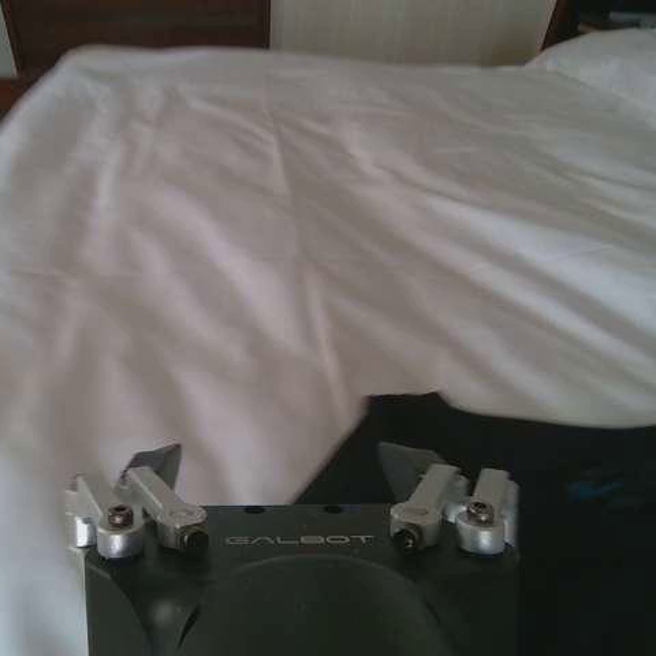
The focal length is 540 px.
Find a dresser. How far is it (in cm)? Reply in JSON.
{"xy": [47, 28], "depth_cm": 231.7}
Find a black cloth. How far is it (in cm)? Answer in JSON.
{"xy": [604, 491], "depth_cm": 30.6}
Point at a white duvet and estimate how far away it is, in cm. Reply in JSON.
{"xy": [201, 249], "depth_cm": 50.7}
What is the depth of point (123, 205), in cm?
57.9
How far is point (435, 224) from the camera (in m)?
0.554
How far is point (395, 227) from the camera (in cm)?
55.4
